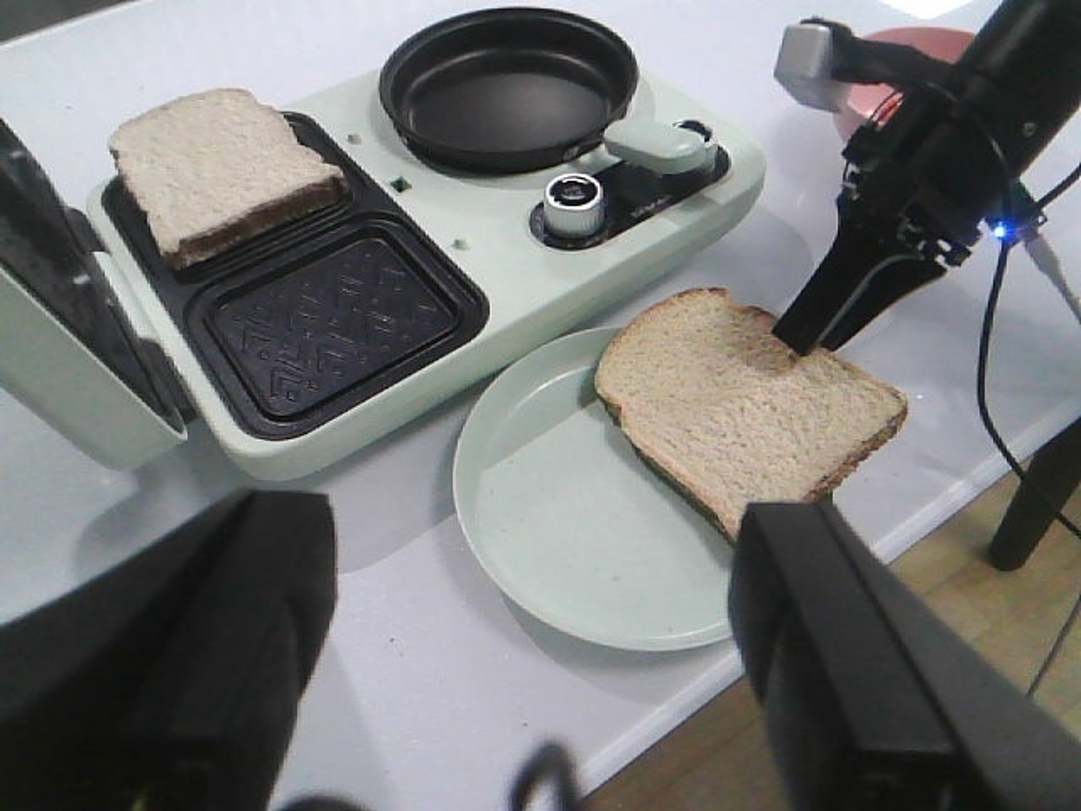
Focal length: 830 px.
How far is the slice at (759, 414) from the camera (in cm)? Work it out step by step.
Real size ~ 13.5 cm
Edge pixels: (646, 311), (836, 484)
Size in pixels = sqrt((836 - 646)**2 + (484 - 311)**2) = 257 px
Depth = focal length * real size / size in pixels = 830 * 13.5 / 257 = 43.6 cm
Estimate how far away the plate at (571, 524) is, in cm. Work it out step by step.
Real size ~ 16.1 cm
Edge pixels: (507, 370), (654, 650)
Size in pixels = sqrt((654 - 507)**2 + (650 - 370)**2) = 316 px
Depth = focal length * real size / size in pixels = 830 * 16.1 / 316 = 42.3 cm
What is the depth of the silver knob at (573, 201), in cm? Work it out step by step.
Real size ~ 3.5 cm
Edge pixels: (573, 174), (573, 237)
Size in pixels = 237 - 174 = 63 px
Depth = focal length * real size / size in pixels = 830 * 3.5 / 63 = 46.1 cm
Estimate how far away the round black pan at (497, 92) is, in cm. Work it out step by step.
Real size ~ 16.1 cm
Edge pixels: (380, 91), (632, 91)
Size in pixels = 632 - 380 = 252 px
Depth = focal length * real size / size in pixels = 830 * 16.1 / 252 = 53.0 cm
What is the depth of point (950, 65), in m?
0.376
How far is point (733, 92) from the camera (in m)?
0.644
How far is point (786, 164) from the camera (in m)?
0.584
